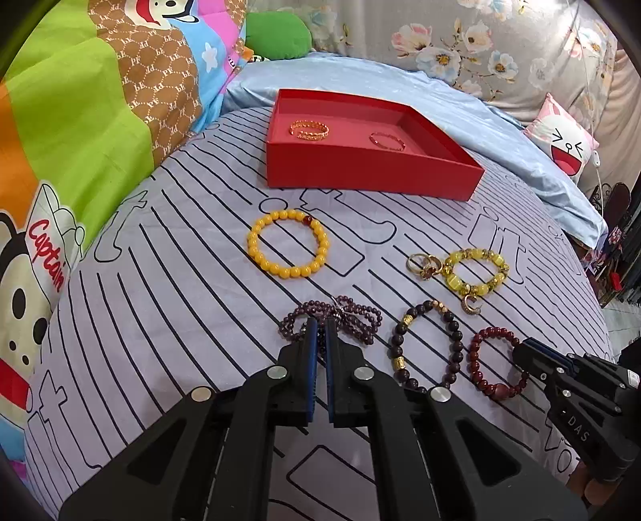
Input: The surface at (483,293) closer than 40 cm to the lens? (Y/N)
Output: Y
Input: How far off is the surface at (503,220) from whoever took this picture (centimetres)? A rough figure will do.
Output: 26 cm
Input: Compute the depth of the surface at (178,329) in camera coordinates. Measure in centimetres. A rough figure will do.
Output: 13 cm
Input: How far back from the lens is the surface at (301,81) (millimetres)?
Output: 427 mm
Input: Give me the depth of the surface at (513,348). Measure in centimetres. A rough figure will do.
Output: 15 cm
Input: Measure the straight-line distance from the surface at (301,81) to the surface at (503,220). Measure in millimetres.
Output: 467 mm
